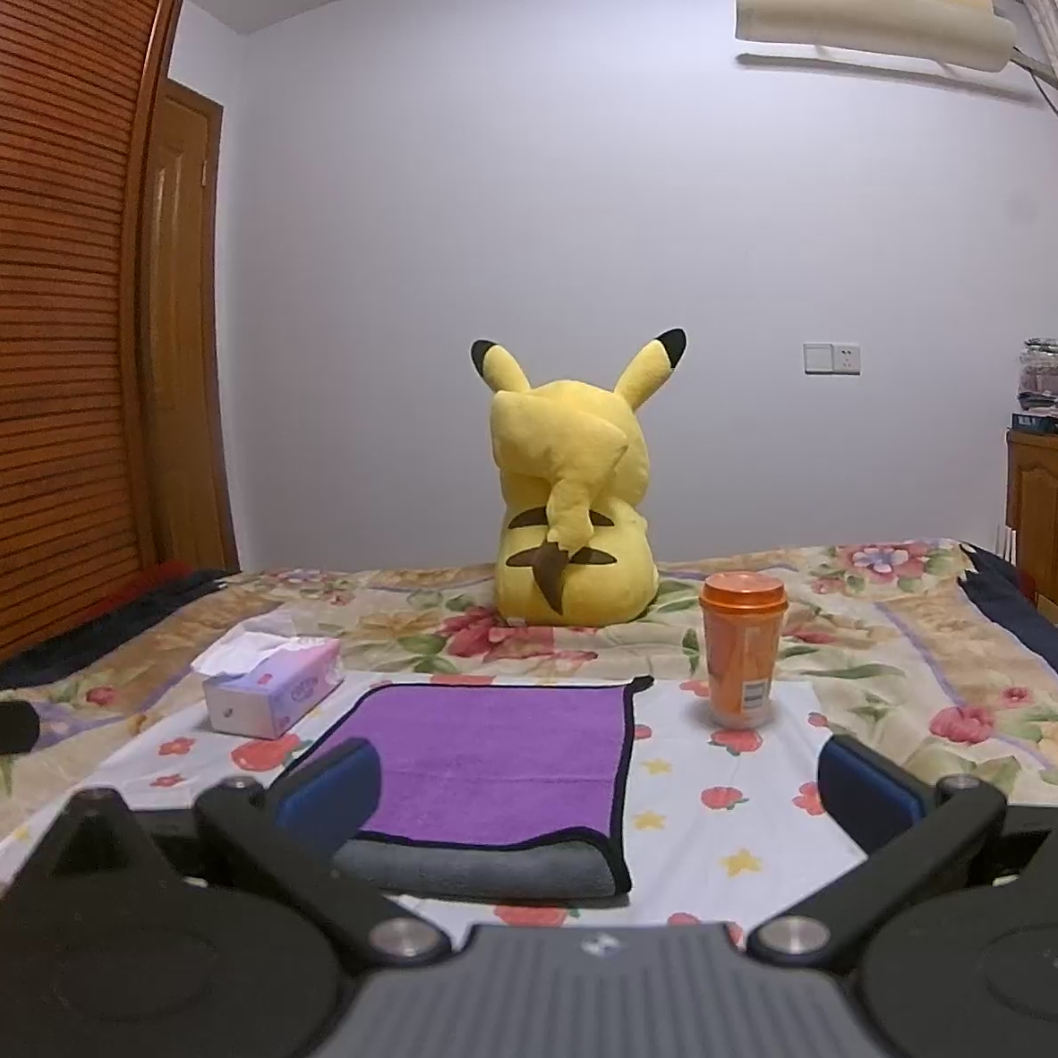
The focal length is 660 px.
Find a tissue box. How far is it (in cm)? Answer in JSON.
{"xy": [259, 704], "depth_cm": 58.7}
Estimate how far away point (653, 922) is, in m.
0.36
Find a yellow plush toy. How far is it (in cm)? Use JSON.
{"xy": [567, 442], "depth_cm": 88.4}
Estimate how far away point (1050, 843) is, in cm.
6.5
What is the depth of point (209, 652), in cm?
61.5
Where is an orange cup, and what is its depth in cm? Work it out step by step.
Location: (746, 608)
Edge pixels: (706, 650), (777, 650)
Size in pixels = 777 − 706 = 71 px
Physical size ≈ 6.5 cm
Depth = focal length × physical size ÷ size in pixels = 660 × 6.5 ÷ 71 = 60.4 cm
